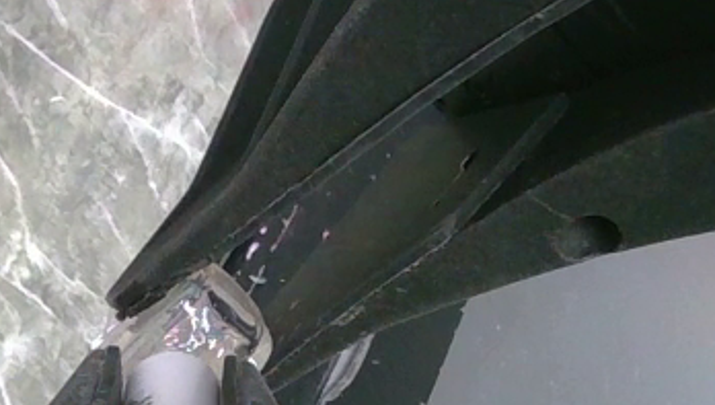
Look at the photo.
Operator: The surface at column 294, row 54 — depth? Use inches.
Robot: approximately 6.9 in
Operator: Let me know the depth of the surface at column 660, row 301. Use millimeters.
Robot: approximately 563 mm
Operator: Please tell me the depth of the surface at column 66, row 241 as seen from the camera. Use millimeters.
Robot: approximately 318 mm
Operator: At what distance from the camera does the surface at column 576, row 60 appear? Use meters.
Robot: approximately 0.139 m
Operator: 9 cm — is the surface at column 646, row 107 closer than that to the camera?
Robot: no
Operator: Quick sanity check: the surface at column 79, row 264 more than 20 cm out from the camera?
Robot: yes
